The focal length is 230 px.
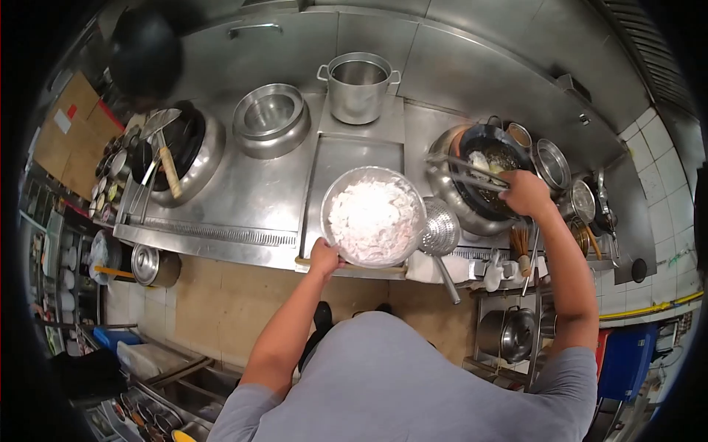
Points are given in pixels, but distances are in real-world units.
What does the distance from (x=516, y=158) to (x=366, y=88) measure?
30.20 inches

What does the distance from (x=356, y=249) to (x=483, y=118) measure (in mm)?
1045

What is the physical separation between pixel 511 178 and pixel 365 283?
1190 mm

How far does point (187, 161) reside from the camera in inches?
29.11

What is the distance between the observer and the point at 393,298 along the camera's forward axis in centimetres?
154.4

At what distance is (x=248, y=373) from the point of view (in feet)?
0.924

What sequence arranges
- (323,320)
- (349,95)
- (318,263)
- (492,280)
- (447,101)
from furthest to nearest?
(323,320)
(447,101)
(349,95)
(492,280)
(318,263)

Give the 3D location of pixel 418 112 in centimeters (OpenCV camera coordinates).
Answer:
(28.2, -56.1, 108.8)

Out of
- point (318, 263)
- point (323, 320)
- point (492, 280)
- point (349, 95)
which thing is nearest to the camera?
point (318, 263)

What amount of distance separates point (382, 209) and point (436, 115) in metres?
0.746

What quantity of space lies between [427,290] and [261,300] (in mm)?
1172

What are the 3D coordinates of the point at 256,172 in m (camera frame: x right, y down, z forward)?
(-0.472, -0.201, 0.893)

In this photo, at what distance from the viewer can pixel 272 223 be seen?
0.835 metres

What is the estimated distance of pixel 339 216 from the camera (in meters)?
0.750

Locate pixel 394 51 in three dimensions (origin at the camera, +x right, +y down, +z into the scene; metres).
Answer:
(0.132, -0.762, 0.824)

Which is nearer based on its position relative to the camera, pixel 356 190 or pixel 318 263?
pixel 318 263

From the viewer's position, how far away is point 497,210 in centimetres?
79.5

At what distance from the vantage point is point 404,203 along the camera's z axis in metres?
0.759

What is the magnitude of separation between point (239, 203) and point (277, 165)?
9.19 inches

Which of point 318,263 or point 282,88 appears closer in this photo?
point 318,263

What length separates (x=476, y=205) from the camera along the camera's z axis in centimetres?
85.5

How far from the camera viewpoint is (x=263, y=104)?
34.72 inches

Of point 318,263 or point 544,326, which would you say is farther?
point 544,326
